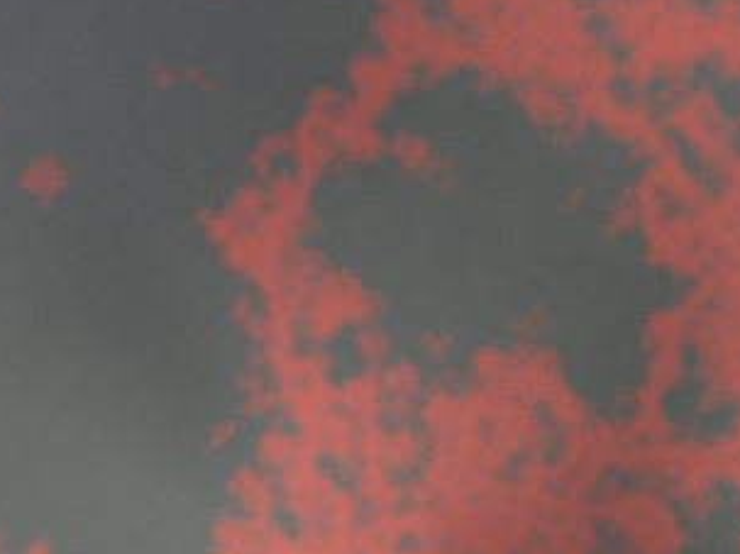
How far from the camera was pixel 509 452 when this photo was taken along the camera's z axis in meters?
0.186

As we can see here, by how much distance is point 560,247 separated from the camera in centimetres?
18.5

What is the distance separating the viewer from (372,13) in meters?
0.190

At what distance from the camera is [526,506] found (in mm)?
185

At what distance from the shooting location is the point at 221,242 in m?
0.193

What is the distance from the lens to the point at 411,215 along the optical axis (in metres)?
0.189
